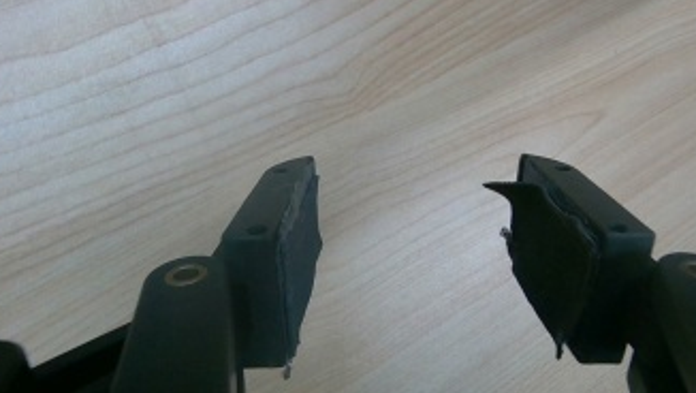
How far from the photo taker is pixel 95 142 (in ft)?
0.561

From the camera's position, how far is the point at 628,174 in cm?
21.0

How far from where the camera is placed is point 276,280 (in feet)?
0.268

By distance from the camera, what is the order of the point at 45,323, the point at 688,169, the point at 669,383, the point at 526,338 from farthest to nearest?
the point at 688,169 > the point at 526,338 > the point at 45,323 > the point at 669,383

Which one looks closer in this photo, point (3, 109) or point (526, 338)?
point (3, 109)

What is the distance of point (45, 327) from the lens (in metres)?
0.162

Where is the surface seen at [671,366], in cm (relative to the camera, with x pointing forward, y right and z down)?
(6.4, 4.8, 2.5)

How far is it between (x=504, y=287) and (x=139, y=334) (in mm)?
160

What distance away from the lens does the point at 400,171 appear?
7.47 inches

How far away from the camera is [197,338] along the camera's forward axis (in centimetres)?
6.5

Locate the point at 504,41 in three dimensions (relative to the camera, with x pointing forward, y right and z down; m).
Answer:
(0.205, 0.071, -0.070)

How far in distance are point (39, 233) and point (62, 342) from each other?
0.124 ft

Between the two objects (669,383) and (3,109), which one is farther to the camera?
(3,109)

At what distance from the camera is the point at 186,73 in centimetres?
17.9

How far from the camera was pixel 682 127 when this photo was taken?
21.8cm

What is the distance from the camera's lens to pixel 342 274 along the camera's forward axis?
18.1cm

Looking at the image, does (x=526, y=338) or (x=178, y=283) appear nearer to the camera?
(x=178, y=283)

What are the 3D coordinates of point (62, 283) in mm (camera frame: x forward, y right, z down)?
(164, -97, 30)

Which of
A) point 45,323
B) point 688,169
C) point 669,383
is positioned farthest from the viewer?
point 688,169

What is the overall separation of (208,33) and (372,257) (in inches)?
4.22

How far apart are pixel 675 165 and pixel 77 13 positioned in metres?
0.267

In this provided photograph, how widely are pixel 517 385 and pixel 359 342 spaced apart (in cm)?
7.2

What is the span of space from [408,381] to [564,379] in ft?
0.235
